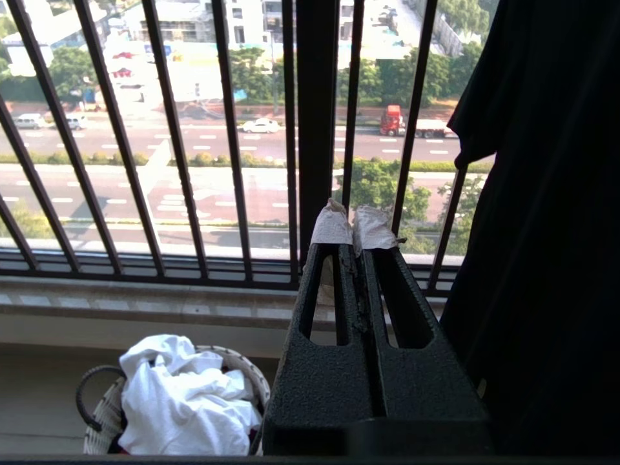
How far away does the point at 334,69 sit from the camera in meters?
0.857

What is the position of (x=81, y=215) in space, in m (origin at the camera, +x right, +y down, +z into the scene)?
(-0.630, -0.047, 1.174)

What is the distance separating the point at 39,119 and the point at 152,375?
2.094 feet

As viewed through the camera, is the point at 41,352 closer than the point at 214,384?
No

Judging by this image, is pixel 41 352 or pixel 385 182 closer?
pixel 385 182

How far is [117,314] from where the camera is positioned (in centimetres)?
121.7

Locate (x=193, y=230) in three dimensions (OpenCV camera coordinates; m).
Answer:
(-0.304, -0.005, 1.119)

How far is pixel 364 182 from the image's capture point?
103.5 cm

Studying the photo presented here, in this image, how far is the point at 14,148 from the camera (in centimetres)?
100.2

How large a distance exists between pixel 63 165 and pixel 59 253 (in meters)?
0.365

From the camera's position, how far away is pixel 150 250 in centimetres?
117.3

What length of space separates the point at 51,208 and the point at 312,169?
2.314 ft

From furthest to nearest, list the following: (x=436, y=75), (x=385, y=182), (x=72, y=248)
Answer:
(x=72, y=248)
(x=385, y=182)
(x=436, y=75)

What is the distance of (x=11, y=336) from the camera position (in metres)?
1.350

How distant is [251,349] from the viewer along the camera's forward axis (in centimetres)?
131.1

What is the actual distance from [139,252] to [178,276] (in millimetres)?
150

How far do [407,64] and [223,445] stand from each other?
0.828m

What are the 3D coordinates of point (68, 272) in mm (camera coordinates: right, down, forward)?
(-710, 117, 1251)

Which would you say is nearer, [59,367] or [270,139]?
[270,139]

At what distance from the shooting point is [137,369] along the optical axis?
37.63 inches

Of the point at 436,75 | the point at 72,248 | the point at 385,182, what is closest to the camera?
the point at 436,75

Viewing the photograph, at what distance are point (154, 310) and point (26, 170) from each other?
1.580ft

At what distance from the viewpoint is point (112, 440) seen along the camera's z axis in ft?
3.073
